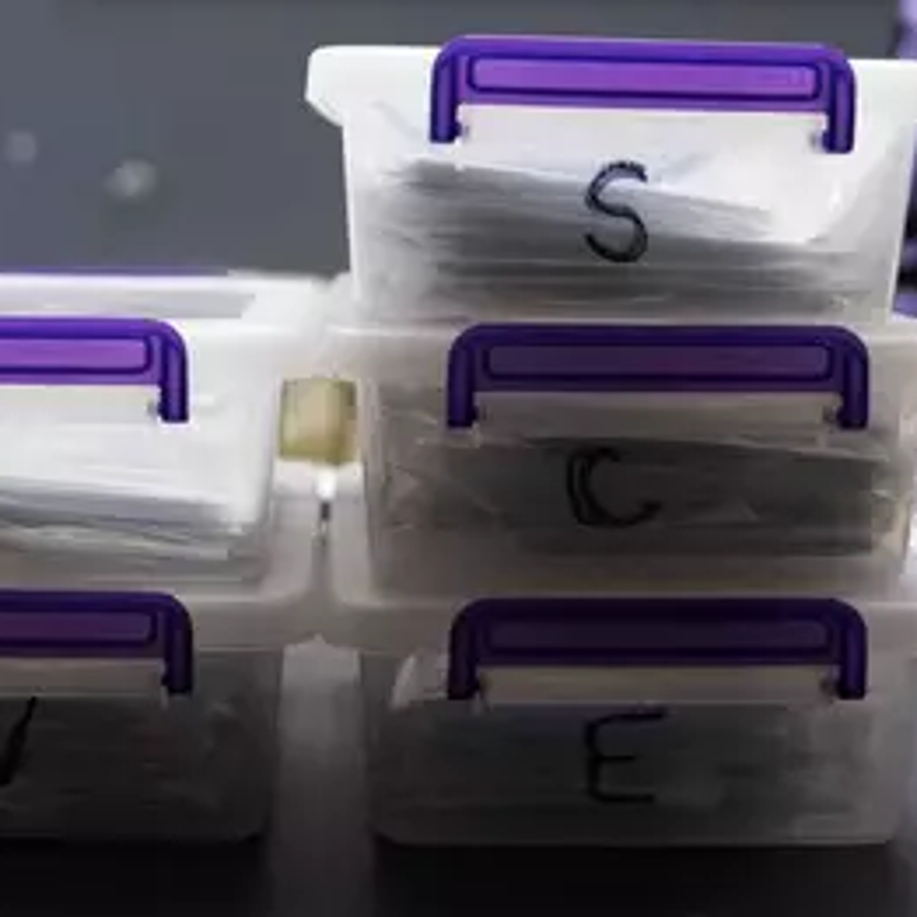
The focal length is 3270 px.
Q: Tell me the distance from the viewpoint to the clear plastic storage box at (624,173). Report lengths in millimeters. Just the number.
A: 880
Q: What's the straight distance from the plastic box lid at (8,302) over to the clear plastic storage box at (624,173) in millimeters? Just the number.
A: 197
